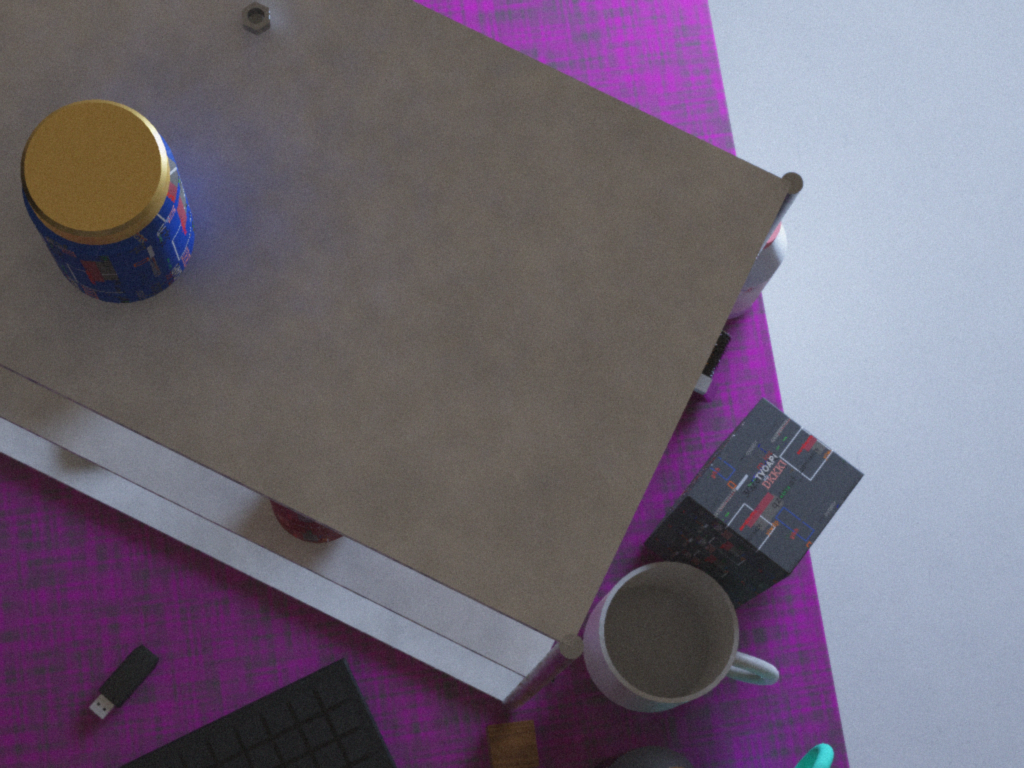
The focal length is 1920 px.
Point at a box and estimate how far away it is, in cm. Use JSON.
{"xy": [756, 504], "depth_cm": 112.0}
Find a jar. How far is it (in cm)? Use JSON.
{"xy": [107, 200], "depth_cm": 79.0}
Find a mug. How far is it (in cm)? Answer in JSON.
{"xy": [666, 639], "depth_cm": 129.0}
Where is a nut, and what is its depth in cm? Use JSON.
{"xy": [256, 10], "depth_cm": 91.7}
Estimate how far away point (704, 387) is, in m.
1.309
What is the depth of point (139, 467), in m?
1.078
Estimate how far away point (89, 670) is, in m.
1.264
